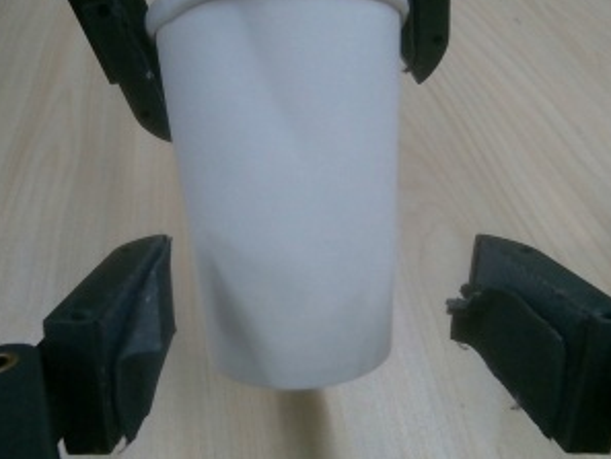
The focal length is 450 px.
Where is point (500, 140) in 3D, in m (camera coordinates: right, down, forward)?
(0.112, -0.051, 0.264)

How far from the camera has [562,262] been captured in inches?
8.48

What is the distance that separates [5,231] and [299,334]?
171 millimetres

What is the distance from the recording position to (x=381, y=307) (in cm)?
11.4

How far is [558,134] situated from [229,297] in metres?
0.24

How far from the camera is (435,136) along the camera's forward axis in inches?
10.31

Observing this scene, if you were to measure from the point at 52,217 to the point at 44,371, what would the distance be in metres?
0.17

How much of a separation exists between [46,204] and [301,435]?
0.16 m

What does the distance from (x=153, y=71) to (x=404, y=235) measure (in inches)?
5.69

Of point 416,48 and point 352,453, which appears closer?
point 416,48

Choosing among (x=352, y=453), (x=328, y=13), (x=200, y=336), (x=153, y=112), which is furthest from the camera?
(x=200, y=336)

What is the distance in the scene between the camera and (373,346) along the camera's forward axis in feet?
0.37

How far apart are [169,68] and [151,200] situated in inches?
5.17

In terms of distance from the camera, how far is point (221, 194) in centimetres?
9.8

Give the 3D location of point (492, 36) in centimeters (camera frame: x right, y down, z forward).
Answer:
(13.5, -14.0, 33.2)

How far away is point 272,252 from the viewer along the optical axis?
0.10 m

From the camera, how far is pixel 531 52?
32.2 centimetres

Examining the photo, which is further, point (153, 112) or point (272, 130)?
point (153, 112)

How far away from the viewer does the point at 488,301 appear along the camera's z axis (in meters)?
0.09

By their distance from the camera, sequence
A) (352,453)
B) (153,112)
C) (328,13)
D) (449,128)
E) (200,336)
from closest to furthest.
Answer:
(328,13) → (153,112) → (352,453) → (200,336) → (449,128)

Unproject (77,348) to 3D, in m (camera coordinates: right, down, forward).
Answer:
(-0.033, 0.017, 0.062)

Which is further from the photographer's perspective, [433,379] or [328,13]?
[433,379]

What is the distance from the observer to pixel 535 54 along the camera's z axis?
321mm
